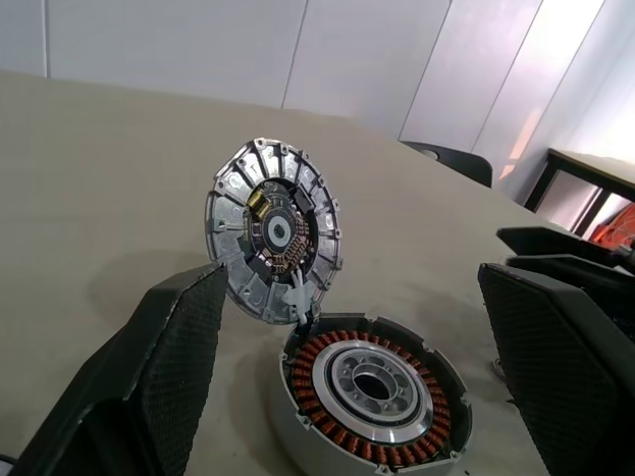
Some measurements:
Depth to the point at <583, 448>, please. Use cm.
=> It's roughly 6.5 cm from the lens.
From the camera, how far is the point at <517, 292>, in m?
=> The camera is 0.085 m from the point at <517, 292>.
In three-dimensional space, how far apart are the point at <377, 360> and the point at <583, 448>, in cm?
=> 14.1 cm or so.
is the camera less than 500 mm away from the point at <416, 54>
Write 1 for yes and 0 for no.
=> 0
